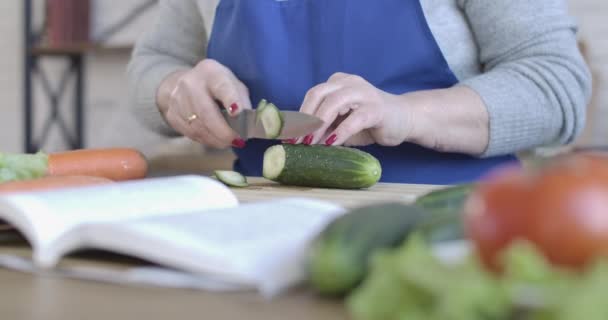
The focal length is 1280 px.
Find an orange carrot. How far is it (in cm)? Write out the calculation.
Pixel: (99, 163)
Endpoints: (48, 163), (147, 164)
Span in the image = sqrt((147 - 48)^2 + (164 - 163)^2) = 99 px
Real span ≈ 12.2 cm
Distance = focal length * real span / span in the image = 1280 * 12.2 / 99 = 157.7 cm
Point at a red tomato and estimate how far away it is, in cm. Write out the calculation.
Pixel: (496, 213)
Endpoints: (482, 261), (510, 168)
Span in the image = sqrt((510 - 482)^2 + (261 - 168)^2) = 97 px
Real span ≈ 6.3 cm
Distance = focal length * real span / span in the image = 1280 * 6.3 / 97 = 83.1 cm
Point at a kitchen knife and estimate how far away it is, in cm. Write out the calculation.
Pixel: (289, 126)
Endpoints: (228, 124), (322, 124)
Span in the image = 322 - 228 = 94 px
Real span ≈ 11.7 cm
Distance = focal length * real span / span in the image = 1280 * 11.7 / 94 = 159.3 cm
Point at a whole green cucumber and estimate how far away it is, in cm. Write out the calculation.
Pixel: (380, 233)
Endpoints: (310, 269), (472, 187)
Span in the image = sqrt((472 - 310)^2 + (269 - 187)^2) = 182 px
Real span ≈ 13.1 cm
Distance = focal length * real span / span in the image = 1280 * 13.1 / 182 = 92.1 cm
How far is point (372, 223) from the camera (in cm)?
92.4
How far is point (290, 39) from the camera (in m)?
1.80
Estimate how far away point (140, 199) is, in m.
1.10
